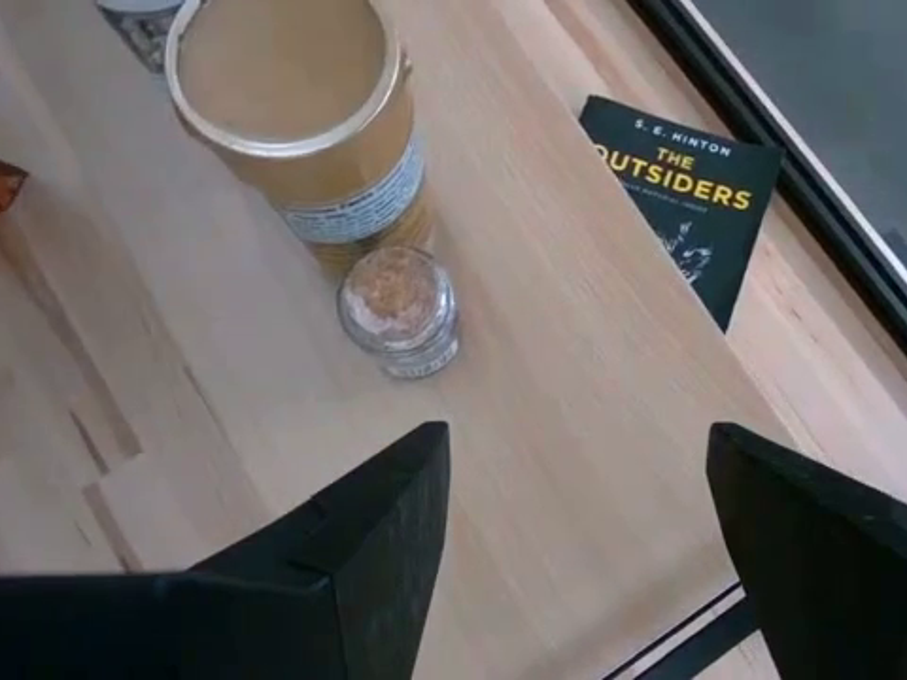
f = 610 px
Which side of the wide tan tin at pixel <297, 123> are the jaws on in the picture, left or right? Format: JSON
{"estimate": "right"}
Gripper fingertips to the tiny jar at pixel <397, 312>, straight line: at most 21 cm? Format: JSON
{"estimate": true}
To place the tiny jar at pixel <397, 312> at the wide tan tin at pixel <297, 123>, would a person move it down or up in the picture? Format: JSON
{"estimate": "up"}
